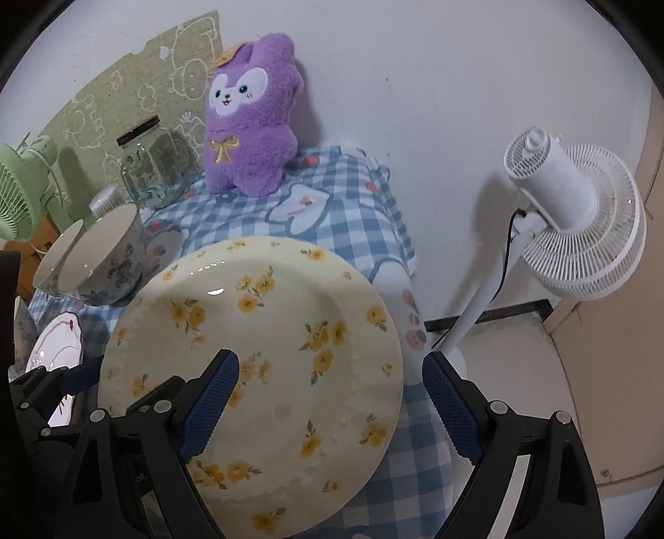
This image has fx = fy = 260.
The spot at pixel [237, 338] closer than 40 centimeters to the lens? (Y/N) Y
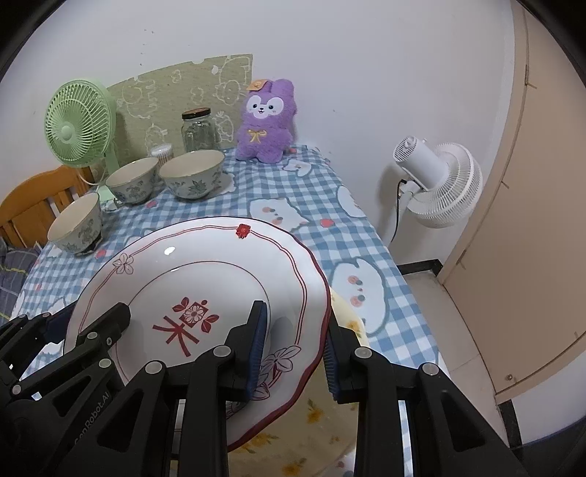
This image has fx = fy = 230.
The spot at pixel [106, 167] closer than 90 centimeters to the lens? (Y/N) Y
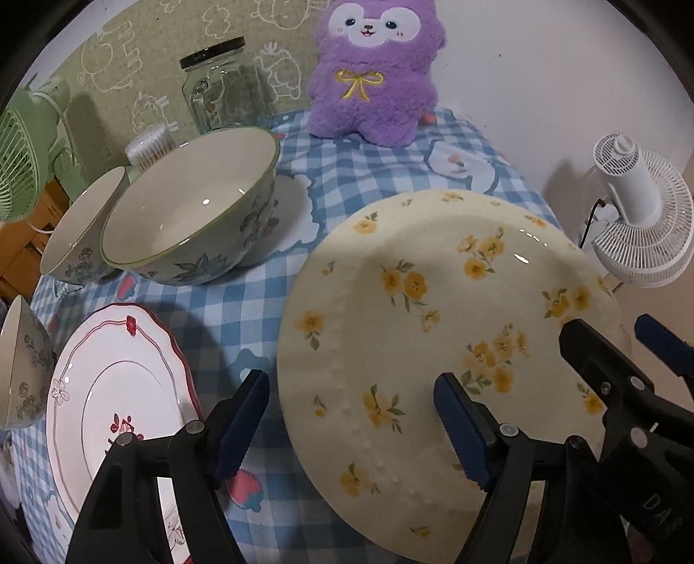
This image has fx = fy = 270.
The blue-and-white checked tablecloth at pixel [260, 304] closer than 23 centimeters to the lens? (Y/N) Y
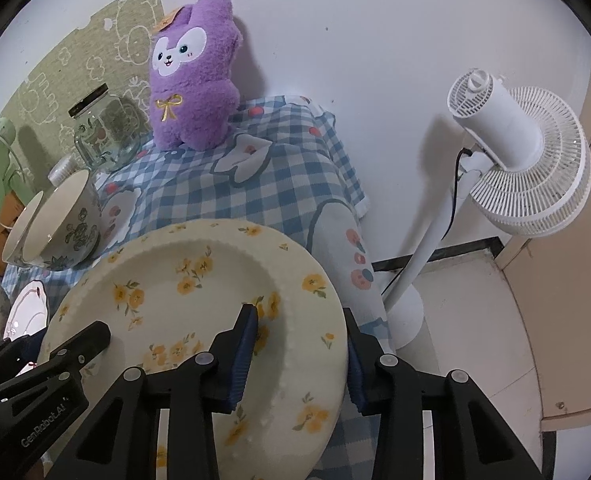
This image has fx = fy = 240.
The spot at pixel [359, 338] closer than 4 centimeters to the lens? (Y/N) N
